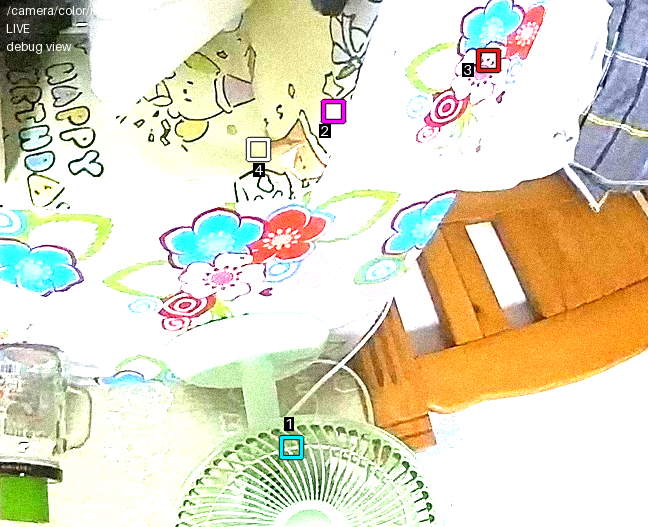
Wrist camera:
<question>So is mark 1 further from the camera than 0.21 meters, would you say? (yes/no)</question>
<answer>Yes.</answer>
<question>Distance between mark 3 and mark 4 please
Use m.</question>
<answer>0.182 meters.</answer>
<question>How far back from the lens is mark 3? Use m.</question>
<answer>0.279 meters.</answer>
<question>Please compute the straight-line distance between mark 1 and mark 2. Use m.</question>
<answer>0.321 meters.</answer>
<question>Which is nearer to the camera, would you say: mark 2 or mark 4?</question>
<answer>Mark 2.</answer>
